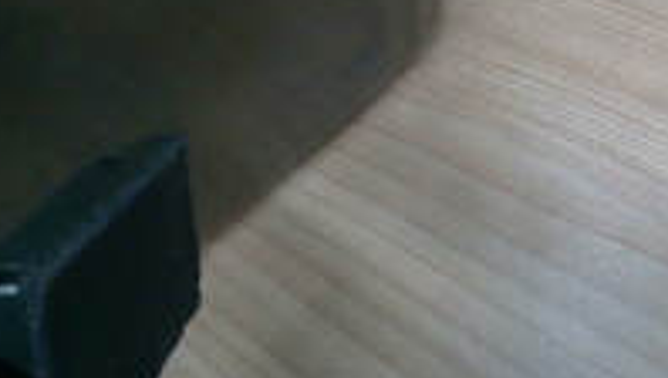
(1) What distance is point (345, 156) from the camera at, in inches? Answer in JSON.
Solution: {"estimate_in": 6.5}
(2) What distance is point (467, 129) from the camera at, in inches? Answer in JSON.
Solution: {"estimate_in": 6.4}
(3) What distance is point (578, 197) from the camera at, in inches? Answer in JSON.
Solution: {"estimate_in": 5.9}
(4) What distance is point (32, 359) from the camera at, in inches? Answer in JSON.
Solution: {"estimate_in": 2.6}
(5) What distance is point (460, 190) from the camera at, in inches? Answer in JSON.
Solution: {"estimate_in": 6.1}
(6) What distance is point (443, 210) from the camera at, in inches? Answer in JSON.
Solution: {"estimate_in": 6.0}
